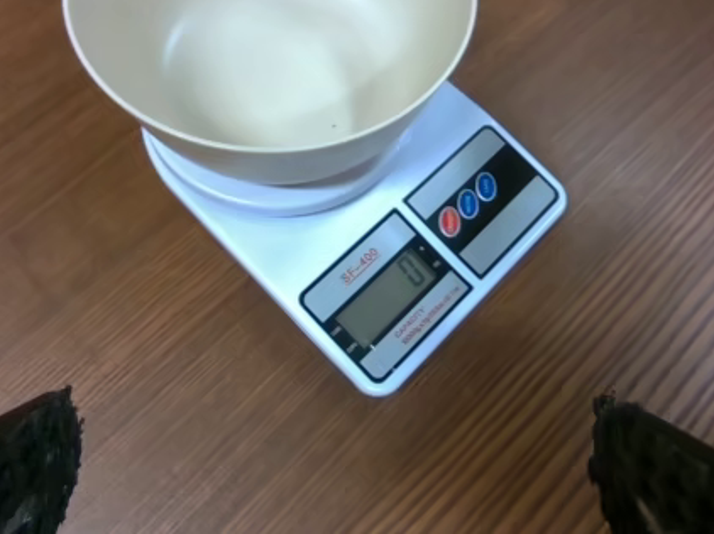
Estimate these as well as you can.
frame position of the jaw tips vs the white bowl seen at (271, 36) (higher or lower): Lower
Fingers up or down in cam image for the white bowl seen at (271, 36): Up
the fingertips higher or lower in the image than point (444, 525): Higher
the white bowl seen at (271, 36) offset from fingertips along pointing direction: 23.3 centimetres
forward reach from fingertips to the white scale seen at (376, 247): 16.8 centimetres
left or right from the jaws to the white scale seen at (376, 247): Right
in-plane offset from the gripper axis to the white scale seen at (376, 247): Right: 1.5 centimetres / down: 5.4 centimetres
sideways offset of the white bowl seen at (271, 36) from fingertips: Left: 3.9 centimetres
